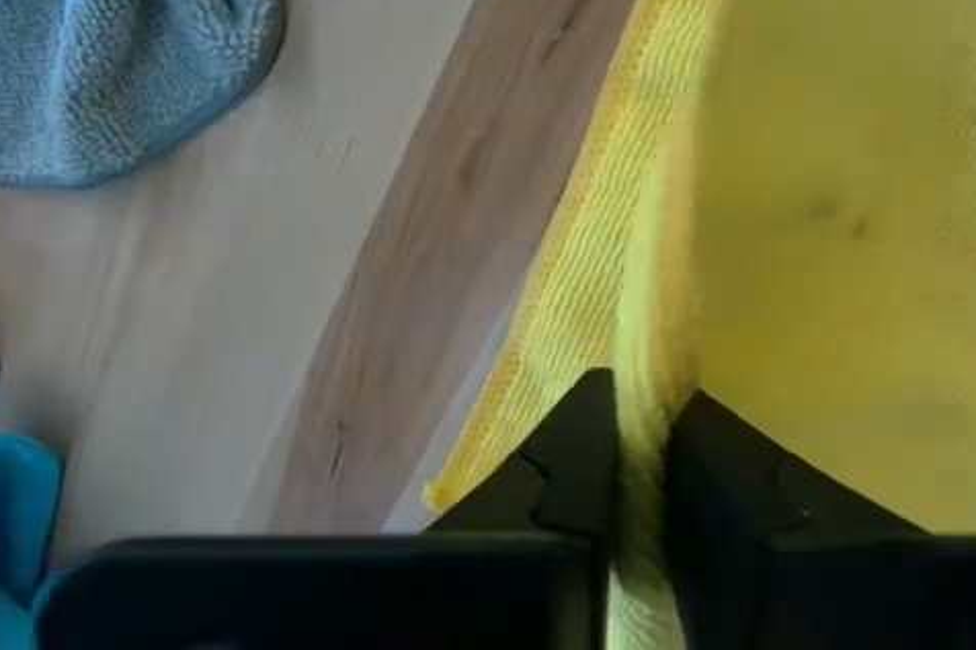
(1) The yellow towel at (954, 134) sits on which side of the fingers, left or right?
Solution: right
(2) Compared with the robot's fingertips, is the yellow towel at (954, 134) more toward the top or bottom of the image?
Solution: top
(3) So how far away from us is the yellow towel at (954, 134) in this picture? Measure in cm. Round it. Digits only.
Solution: 13
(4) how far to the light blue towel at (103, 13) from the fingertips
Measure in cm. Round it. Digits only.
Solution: 17
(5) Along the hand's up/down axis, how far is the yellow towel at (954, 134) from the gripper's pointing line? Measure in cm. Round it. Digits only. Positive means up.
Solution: +4
